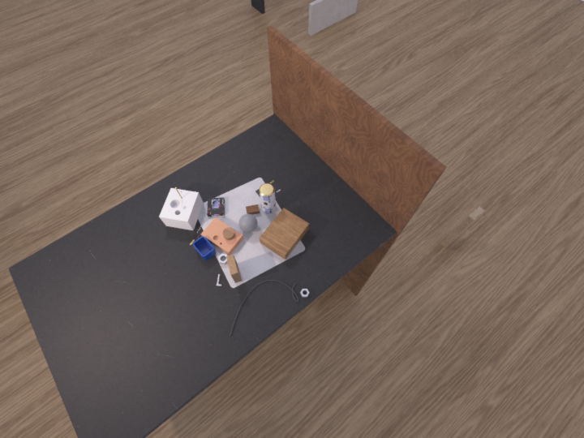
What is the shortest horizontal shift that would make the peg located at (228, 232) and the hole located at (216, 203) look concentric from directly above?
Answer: 15 cm
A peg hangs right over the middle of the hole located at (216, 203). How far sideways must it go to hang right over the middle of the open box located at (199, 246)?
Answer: 19 cm
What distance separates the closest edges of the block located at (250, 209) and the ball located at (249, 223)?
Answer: 2 cm
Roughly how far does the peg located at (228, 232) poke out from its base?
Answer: 2 cm
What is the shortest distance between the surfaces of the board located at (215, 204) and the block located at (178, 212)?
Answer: 2 cm
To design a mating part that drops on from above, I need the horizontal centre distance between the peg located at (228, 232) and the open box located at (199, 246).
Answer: 10 cm
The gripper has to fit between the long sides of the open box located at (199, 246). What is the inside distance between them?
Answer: 4 cm
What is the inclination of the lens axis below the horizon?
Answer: 63°
